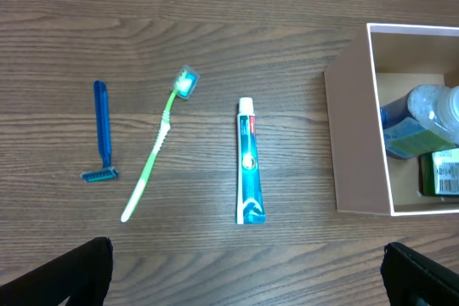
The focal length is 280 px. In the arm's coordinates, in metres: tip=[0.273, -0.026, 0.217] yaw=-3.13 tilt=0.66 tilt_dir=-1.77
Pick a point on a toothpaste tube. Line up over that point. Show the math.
Toothpaste tube: pixel (251, 212)
Going straight down, the gripper lands at: (216, 219)
Offset right in the image ≈ 0.038 m
Offset up in the image ≈ 0.009 m
Image right, in the arm's axes = (cos(yaw), sin(yaw)) = (cos(-3.13), sin(-3.13)) = (-1.000, -0.012)
Image up, in the arm's axes = (-sin(yaw), cos(yaw)) = (0.012, -1.000)
Move = offset right × image right + offset up × image up = 0.038 × (-1.000, -0.012) + 0.009 × (0.012, -1.000) = (-0.038, -0.009) m
Goal = tip + move = (0.273, -0.026) + (-0.038, -0.009) = (0.235, -0.035) m
Length of the move = √((-0.038)² + (-0.009)²) = 0.039 m
Already lined up (within 0.02 m)? 0.039 ≥ 0.02, so no
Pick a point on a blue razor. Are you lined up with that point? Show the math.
Blue razor: pixel (107, 173)
Going straight down, the gripper lands at: (216, 219)
Offset right in the image ≈ -0.116 m
Offset up in the image ≈ 0.047 m
Image right, in the arm's axes = (cos(yaw), sin(yaw)) = (cos(-3.13), sin(-3.13)) = (-1.000, -0.012)
Image up, in the arm's axes = (-sin(yaw), cos(yaw)) = (0.012, -1.000)
Move = offset right × image right + offset up × image up = -0.116 × (-1.000, -0.012) + 0.047 × (0.012, -1.000) = (0.117, -0.046) m
Goal = tip + move = (0.273, -0.026) + (0.117, -0.046) = (0.390, -0.072) m
Length of the move = √(0.117² + (-0.046)²) = 0.126 m
Lined up (within 0.02 m)? 0.126 ≥ 0.02, so no
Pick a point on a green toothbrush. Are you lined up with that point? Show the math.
Green toothbrush: pixel (184, 83)
Going straight down, the gripper lands at: (216, 219)
Offset right in the image ≈ -0.041 m
Offset up in the image ≈ 0.154 m
Image right, in the arm's axes = (cos(yaw), sin(yaw)) = (cos(-3.13), sin(-3.13)) = (-1.000, -0.012)
Image up, in the arm's axes = (-sin(yaw), cos(yaw)) = (0.012, -1.000)
Move = offset right × image right + offset up × image up = -0.041 × (-1.000, -0.012) + 0.154 × (0.012, -1.000) = (0.043, -0.154) m
Goal = tip + move = (0.273, -0.026) + (0.043, -0.154) = (0.316, -0.180) m
Length of the move = √(0.043² + (-0.154)²) = 0.160 m
Lined up (within 0.02 m)? 0.160 ≥ 0.02, so no
